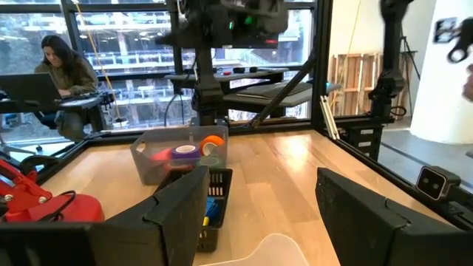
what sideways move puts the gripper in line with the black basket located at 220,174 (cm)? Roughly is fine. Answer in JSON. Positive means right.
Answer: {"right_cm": -4}
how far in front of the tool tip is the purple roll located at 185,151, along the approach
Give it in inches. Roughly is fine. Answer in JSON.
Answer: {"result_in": 15}
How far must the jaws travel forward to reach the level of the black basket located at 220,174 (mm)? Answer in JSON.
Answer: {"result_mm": 282}
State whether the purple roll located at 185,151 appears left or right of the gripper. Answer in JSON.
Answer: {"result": "left"}
